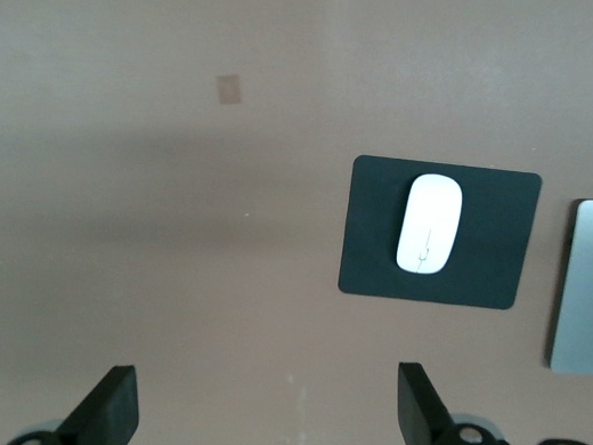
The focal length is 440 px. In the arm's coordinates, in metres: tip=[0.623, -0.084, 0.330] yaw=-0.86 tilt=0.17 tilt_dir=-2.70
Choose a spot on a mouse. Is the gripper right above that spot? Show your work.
Mouse: pixel (432, 216)
Spot straight below the gripper: (301, 186)
Gap right in the picture ≈ 0.142 m
Gap up in the picture ≈ -0.031 m
Picture right, in the arm's axes = (cos(yaw), sin(yaw)) = (cos(-0.86), sin(-0.86)) = (0.652, -0.758)
Picture up, in the arm's axes = (-sin(yaw), cos(yaw)) = (0.758, 0.652)
Move = gap right × picture right + gap up × picture up = 0.142 × (0.652, -0.758) + (-0.031) × (0.758, 0.652) = (0.069, -0.128) m
Goal = tip + move = (0.623, -0.084) + (0.069, -0.128) = (0.692, -0.212) m
Length of the move = √(0.069² + (-0.128)²) = 0.145 m
Lined up (within 0.02 m)? 0.145 ≥ 0.02, so no
